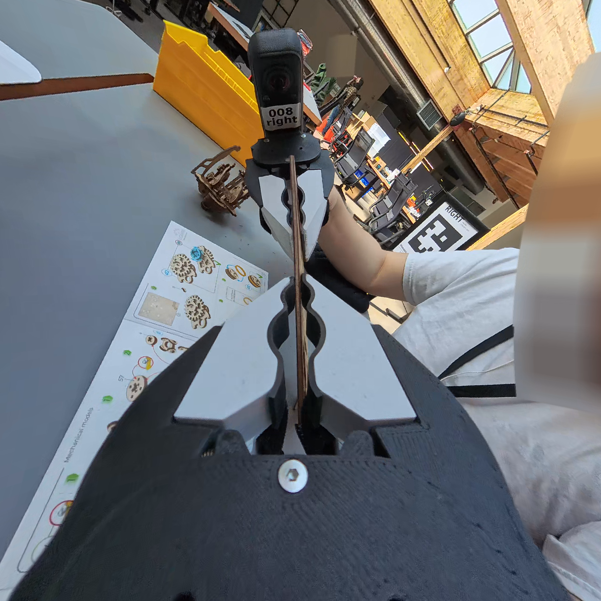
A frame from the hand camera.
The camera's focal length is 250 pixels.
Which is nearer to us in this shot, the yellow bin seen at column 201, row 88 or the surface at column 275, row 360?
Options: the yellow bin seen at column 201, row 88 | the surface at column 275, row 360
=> the surface at column 275, row 360
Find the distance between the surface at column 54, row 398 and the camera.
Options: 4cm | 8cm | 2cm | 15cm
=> 15cm
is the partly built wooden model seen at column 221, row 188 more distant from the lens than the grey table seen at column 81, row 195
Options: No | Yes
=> Yes
